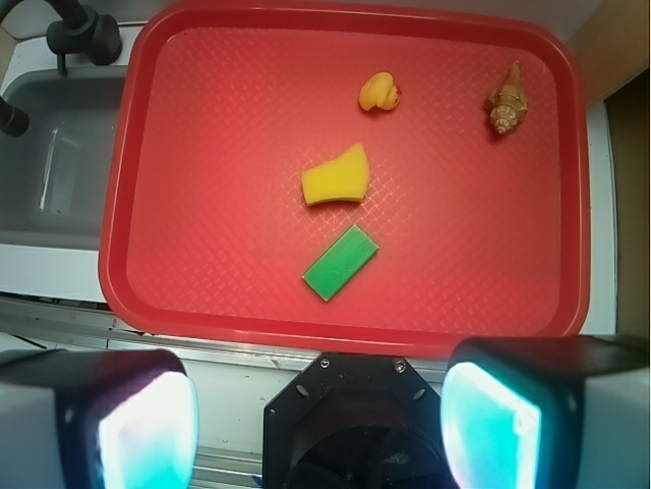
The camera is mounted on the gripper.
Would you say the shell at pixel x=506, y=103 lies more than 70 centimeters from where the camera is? No.
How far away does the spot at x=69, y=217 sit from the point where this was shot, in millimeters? Approx. 299 millimeters.
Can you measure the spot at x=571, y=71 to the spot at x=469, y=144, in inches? Approx. 4.8 inches.
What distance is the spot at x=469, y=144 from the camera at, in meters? Approx. 0.291 meters.
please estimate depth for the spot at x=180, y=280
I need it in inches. Approx. 11.3 inches.
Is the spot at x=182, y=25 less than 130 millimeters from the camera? No.
